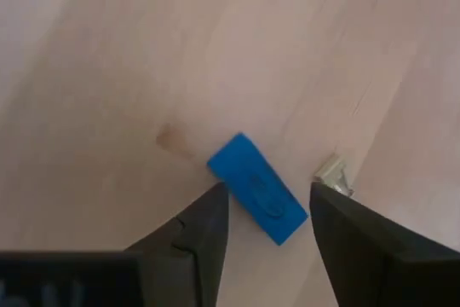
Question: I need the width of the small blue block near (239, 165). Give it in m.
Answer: 0.020 m

